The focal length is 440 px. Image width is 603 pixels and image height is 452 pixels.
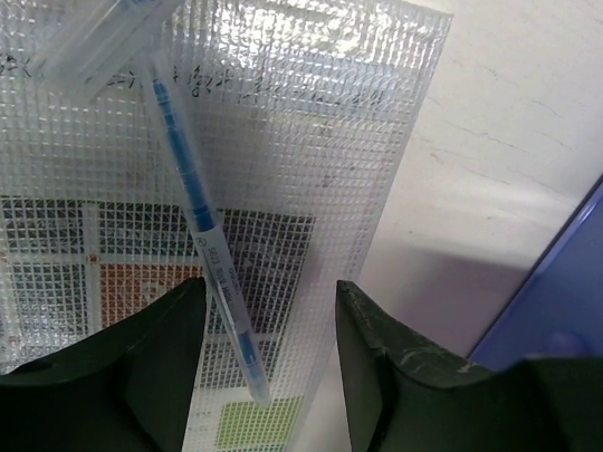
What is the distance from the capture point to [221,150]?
0.133 m

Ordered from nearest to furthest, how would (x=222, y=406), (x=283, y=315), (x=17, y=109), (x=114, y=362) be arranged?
(x=114, y=362) → (x=17, y=109) → (x=283, y=315) → (x=222, y=406)

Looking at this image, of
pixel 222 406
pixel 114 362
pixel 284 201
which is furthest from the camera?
pixel 222 406

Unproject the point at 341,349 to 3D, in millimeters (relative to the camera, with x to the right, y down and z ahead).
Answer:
(12, 36, 128)

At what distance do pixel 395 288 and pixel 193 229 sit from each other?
0.322 ft

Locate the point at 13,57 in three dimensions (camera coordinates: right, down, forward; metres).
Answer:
(-0.071, -0.041, 0.105)

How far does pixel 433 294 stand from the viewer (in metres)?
0.204

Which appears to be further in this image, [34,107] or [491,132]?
[491,132]

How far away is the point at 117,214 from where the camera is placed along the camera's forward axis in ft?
0.444

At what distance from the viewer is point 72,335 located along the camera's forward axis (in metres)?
0.155

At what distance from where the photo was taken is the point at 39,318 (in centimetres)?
14.7

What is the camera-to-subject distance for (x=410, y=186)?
166 millimetres

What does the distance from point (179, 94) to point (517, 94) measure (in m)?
0.116

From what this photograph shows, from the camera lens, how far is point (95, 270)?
14.3 centimetres

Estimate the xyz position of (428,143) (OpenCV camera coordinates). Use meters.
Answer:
(0.045, -0.029, 0.157)

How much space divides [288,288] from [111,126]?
0.088 metres

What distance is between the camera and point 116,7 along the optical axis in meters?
0.106

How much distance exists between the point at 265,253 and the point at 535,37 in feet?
0.380

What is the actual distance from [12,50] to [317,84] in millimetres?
80

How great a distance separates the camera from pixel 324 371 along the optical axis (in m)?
0.209

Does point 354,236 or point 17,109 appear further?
point 354,236

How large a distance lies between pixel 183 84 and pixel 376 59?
0.058 metres
